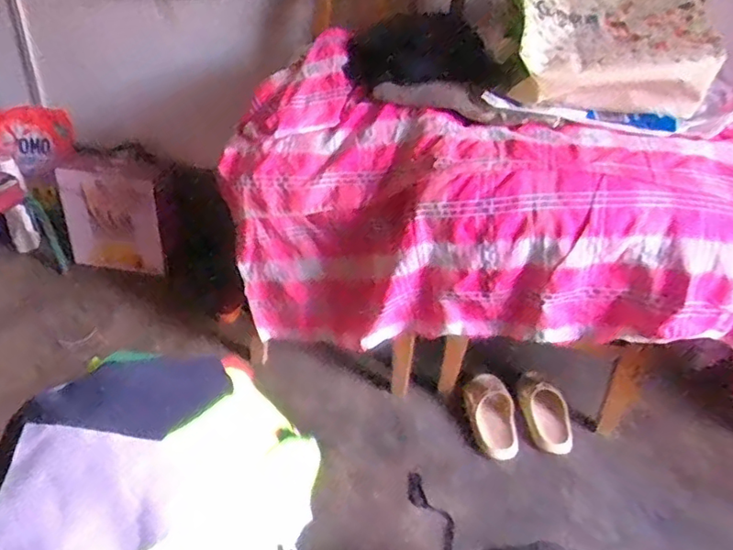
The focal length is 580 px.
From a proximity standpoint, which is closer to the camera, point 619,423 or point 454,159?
point 454,159

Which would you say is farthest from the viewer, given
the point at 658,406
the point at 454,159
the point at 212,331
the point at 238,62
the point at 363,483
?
the point at 238,62

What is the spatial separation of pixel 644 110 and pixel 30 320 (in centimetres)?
140.8

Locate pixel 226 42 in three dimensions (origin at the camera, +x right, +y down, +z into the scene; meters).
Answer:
(-0.382, -0.630, 1.545)

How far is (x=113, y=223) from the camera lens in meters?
1.562

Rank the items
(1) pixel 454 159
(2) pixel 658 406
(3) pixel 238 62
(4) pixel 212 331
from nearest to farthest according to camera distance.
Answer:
1. (1) pixel 454 159
2. (2) pixel 658 406
3. (4) pixel 212 331
4. (3) pixel 238 62

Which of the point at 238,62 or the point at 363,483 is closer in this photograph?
the point at 363,483

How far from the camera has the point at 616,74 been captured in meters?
0.988

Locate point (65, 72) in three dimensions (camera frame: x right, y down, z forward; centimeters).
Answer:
(-91.4, -61.5, 169.6)

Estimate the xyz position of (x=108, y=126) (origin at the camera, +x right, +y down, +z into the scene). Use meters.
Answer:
(-0.818, -0.470, 1.784)

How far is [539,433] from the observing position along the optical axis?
4.113ft

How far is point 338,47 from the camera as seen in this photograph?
1.160 m

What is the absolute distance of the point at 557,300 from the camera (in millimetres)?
998

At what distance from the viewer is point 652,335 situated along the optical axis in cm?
96.7

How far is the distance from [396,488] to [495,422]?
269 mm

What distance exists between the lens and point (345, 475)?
3.663 ft

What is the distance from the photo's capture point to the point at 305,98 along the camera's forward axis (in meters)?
1.120

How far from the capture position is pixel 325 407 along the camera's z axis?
4.052ft

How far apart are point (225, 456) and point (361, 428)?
66.4cm

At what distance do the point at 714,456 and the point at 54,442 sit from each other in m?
1.194

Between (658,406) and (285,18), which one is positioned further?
(285,18)

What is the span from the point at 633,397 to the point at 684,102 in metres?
0.588

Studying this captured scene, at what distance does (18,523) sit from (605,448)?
1.113 m
